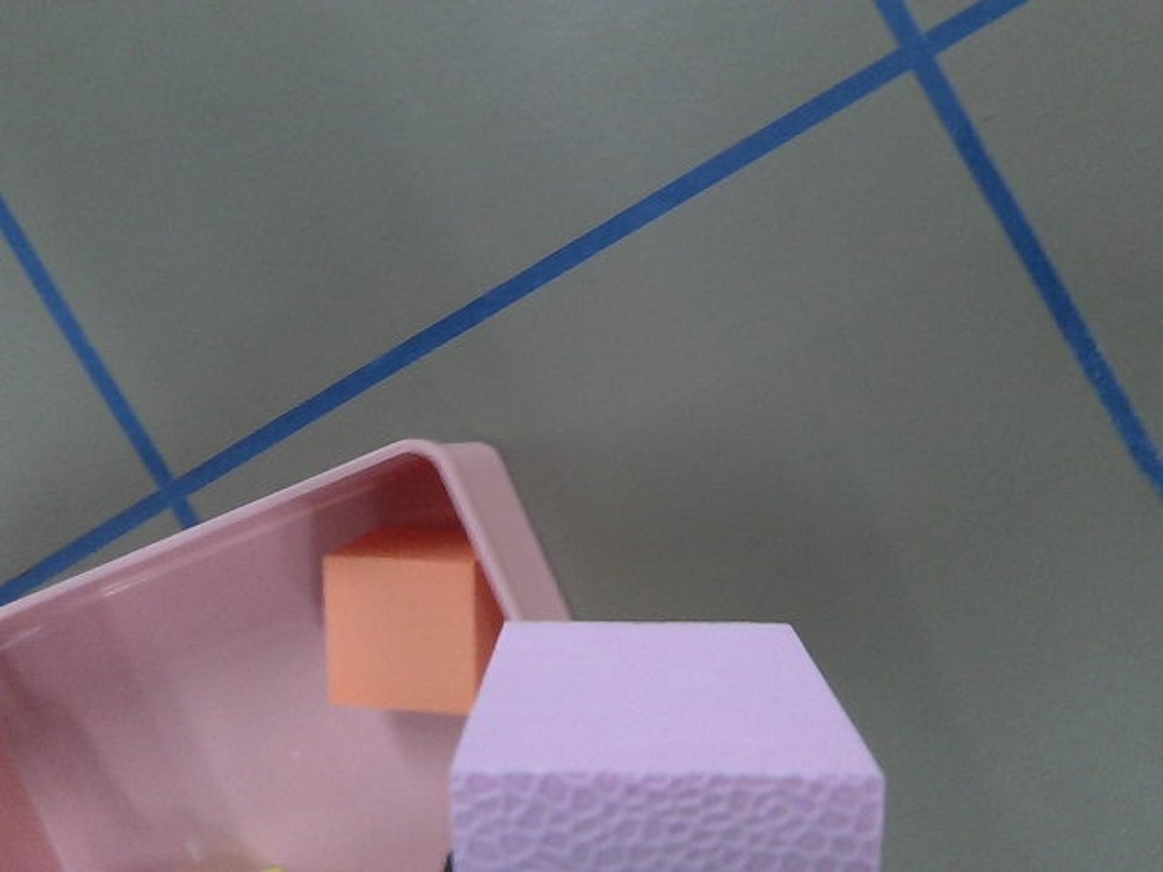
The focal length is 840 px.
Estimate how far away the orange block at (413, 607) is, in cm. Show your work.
Actual size ≈ 7.7 cm
Opposite edges: (413, 527), (413, 709)
Apparent size = 709 − 527 = 182 px
Distance from the camera = focal length × actual size ÷ apparent size = 840 × 7.7 ÷ 182 = 35.5 cm
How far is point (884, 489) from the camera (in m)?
0.364
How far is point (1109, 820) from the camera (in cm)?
36.4
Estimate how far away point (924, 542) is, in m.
0.364
